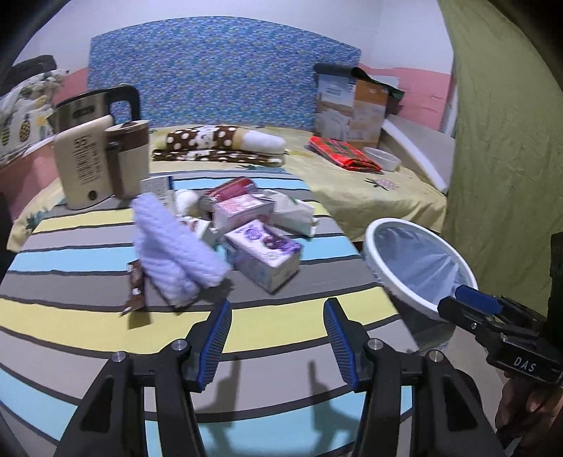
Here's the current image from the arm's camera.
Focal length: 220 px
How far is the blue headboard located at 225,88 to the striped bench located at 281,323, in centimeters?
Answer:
Around 143.4 centimeters.
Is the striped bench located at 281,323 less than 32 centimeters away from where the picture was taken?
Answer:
Yes.
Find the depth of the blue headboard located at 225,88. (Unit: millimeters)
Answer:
Its depth is about 1073 millimeters.
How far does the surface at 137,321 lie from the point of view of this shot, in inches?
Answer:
Roughly 6.3 inches from the viewpoint.
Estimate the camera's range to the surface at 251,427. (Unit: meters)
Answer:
It's about 0.113 meters away.
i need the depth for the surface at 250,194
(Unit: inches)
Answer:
The surface at 250,194 sits about 10.5 inches away.
